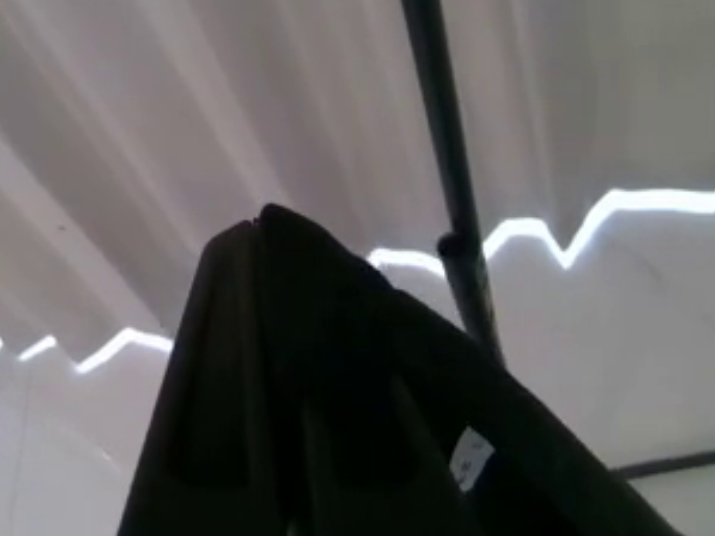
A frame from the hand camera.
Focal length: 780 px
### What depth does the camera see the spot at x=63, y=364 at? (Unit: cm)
Approximately 151.1 centimeters.

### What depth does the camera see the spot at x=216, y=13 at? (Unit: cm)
Approximately 101.0 centimeters.

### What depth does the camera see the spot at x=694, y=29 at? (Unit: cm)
Approximately 119.4 centimeters.

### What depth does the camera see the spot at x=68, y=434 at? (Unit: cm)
Approximately 143.5 centimeters.

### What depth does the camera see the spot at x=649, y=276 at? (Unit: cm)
Approximately 138.2 centimeters.

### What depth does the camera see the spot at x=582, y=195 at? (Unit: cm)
Approximately 142.5 centimeters.

